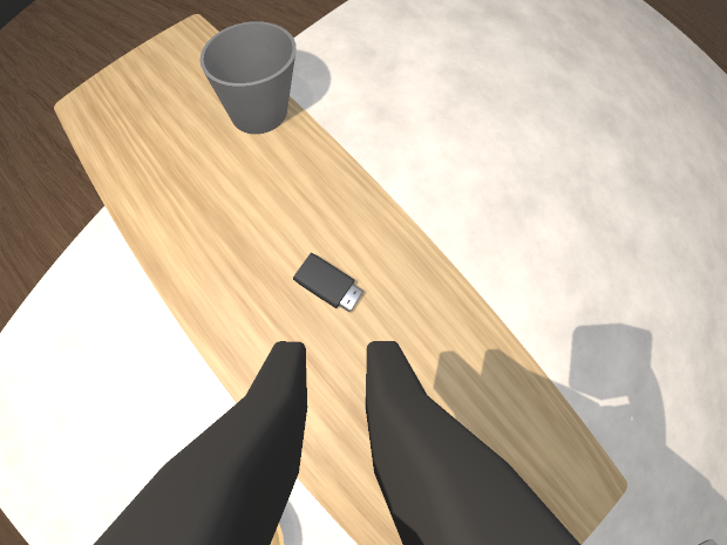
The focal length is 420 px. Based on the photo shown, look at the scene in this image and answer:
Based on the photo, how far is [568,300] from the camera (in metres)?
0.348

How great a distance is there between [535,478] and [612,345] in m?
0.141

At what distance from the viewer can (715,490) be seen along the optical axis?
1.004ft

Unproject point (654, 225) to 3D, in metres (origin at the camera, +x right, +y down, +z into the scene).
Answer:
(0.321, -0.051, 0.385)

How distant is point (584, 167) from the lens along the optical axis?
393 millimetres

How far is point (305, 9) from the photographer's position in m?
1.460

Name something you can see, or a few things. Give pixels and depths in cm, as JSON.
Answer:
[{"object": "cup", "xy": [246, 63], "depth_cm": 34.1}, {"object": "plug", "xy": [327, 283], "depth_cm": 31.8}]

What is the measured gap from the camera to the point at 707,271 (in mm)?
379

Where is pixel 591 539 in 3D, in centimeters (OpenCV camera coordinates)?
(20.9, 23.7, 28.7)

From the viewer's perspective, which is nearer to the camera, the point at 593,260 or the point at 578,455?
the point at 578,455

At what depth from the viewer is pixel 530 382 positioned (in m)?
0.322

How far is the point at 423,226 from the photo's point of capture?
353 mm

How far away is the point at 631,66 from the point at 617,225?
28.2cm

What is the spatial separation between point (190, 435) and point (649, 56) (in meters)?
0.750

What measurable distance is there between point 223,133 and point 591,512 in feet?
1.580

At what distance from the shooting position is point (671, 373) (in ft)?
1.111
